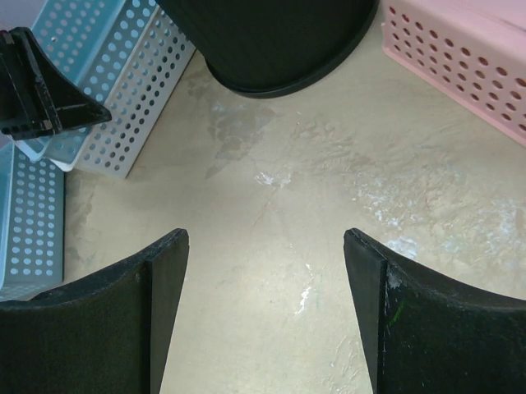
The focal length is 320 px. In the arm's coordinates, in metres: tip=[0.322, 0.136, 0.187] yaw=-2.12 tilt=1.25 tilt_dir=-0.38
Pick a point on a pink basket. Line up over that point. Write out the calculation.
Pink basket: pixel (464, 45)
Where the gripper would land: (357, 270)
Error right in the picture ≈ 0.110 m
Error up in the picture ≈ 0.147 m
Picture right, in the arm's axes = (cos(yaw), sin(yaw)) = (cos(-2.12), sin(-2.12)) = (-0.522, -0.853)
Picture up, in the arm's axes = (-sin(yaw), cos(yaw)) = (0.853, -0.522)
Move = error right * picture right + error up * picture up = 0.110 * (-0.522, -0.853) + 0.147 * (0.853, -0.522) = (0.068, -0.171) m
Goal = tip + move = (0.322, 0.136) + (0.068, -0.171) = (0.390, -0.035) m
Length of the move = sqrt(0.068^2 + (-0.171)^2) = 0.184 m
Lined up before moving (within 0.02 m)? 0.184 >= 0.02, so no
